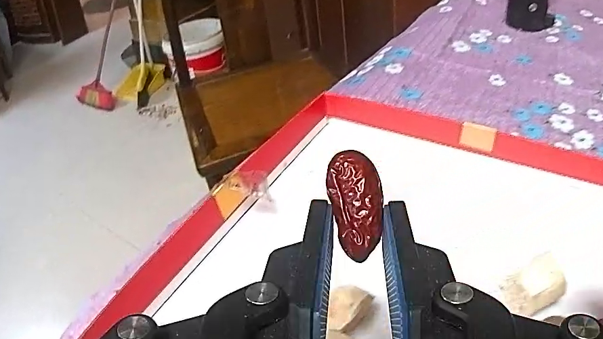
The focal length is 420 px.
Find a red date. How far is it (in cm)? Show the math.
Location: (355, 215)
Opposite edges: (345, 150), (369, 255)
Span in the image = sqrt((369 - 345)^2 + (255 - 150)^2) = 108 px
True span: about 3.1 cm
Distance from the camera = focal length * true span / span in the image = 420 * 3.1 / 108 = 12.1 cm
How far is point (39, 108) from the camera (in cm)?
200.9
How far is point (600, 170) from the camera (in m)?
0.26
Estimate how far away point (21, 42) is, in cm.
315.5
